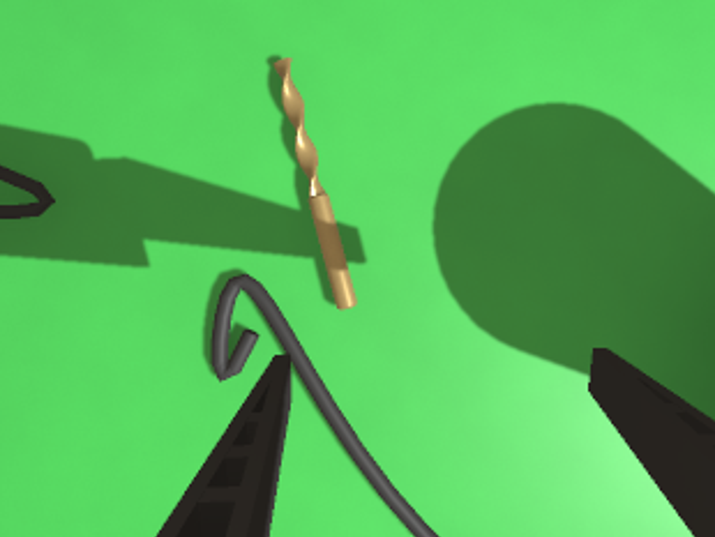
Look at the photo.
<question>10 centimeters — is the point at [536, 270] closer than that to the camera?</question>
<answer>No.</answer>
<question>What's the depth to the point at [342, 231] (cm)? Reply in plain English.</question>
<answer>Relative to the camera, the point at [342, 231] sits at a depth of 17 centimeters.</answer>
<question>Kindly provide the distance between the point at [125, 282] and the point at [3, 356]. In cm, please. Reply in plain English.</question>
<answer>The distance separating the point at [125, 282] and the point at [3, 356] is roughly 5 centimeters.</answer>
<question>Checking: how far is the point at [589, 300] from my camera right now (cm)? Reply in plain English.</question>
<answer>The depth of the point at [589, 300] is 17 centimeters.</answer>
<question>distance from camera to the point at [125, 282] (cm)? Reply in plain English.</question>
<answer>The estimated depth of the point at [125, 282] from the camera is 17 centimeters.</answer>
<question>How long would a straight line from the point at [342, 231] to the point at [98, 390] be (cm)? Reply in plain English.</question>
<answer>The vector from the point at [342, 231] to the point at [98, 390] has a length of 10 centimeters.</answer>
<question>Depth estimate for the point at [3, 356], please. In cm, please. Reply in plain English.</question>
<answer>The camera's distance to the point at [3, 356] comes out to 17 centimeters.</answer>
